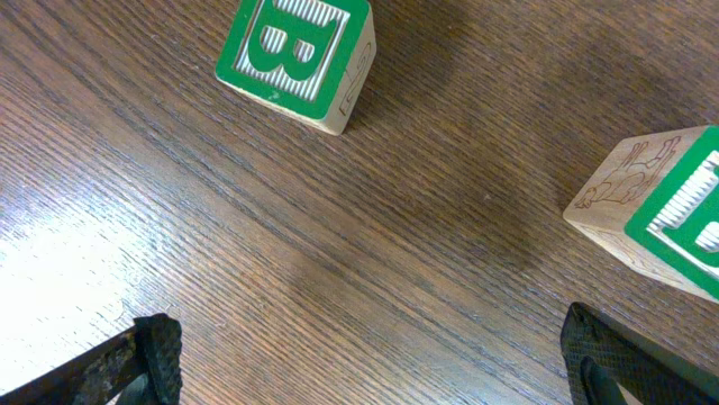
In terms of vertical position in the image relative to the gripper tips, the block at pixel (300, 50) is further up.
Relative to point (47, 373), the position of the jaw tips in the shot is higher.
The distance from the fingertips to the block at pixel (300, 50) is 0.072 m.
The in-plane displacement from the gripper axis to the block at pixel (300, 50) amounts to 0.013 m to the left and 0.067 m up.
